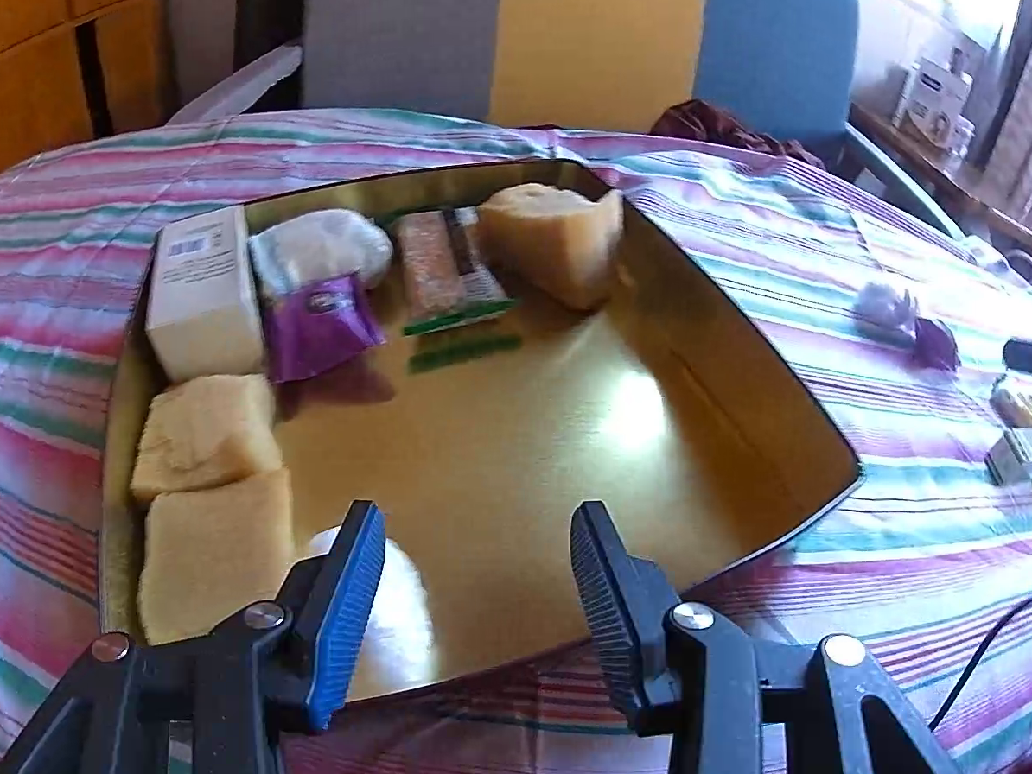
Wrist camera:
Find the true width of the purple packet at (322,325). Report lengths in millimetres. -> 55
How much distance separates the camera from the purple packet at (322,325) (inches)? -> 9.8
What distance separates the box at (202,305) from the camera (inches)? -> 8.6
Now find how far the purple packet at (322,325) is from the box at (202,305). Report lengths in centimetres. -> 5.9
